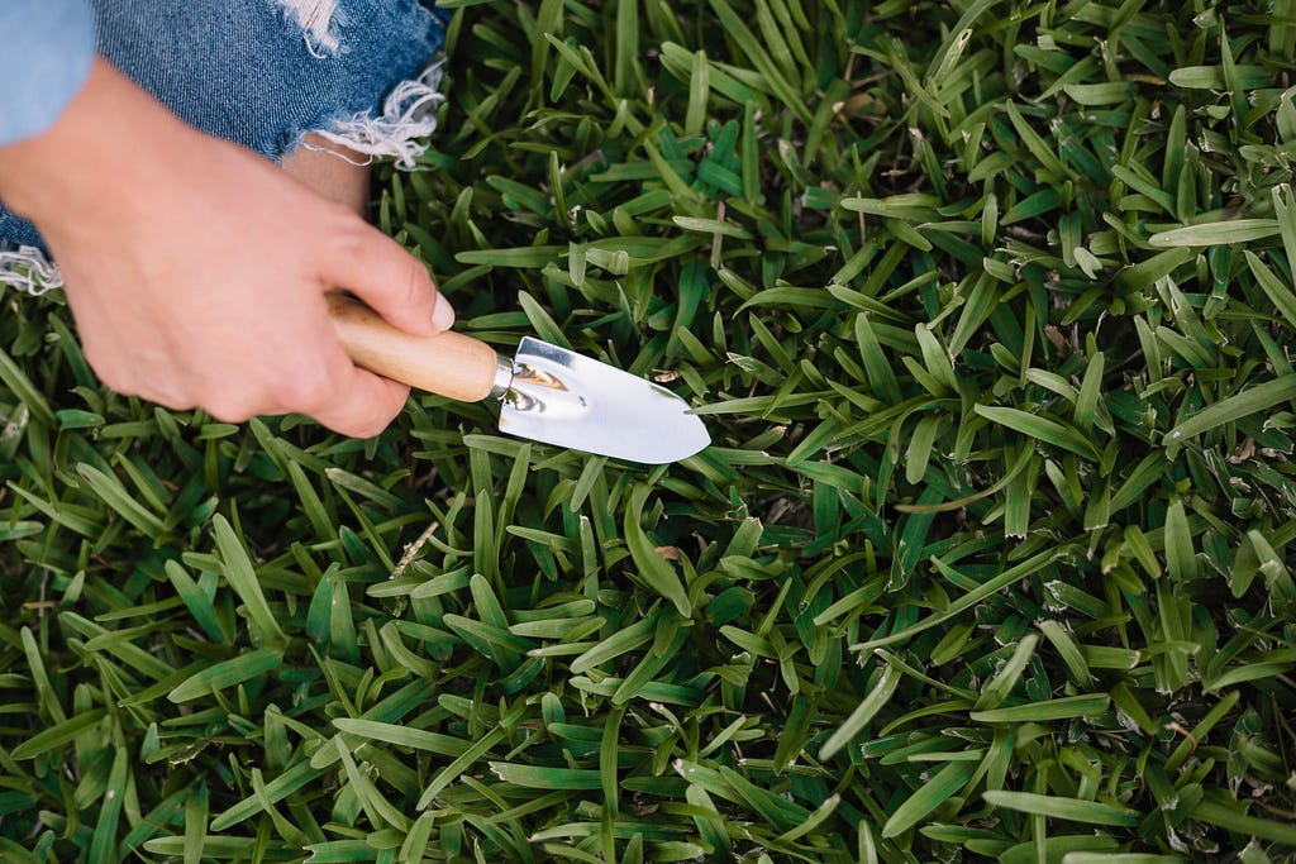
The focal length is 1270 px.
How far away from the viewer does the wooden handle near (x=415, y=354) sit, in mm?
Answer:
498mm.
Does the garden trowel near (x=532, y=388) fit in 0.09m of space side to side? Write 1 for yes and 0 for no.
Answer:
1
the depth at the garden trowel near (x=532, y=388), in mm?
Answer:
534mm.
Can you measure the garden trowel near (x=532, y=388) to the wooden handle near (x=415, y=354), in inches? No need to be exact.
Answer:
2in.
